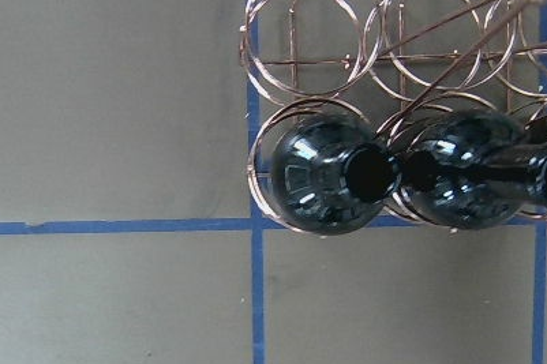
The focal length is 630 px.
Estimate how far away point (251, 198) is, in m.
0.519
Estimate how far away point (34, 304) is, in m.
0.525
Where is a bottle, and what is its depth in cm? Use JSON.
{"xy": [336, 173], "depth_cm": 27.2}
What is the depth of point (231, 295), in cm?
52.7
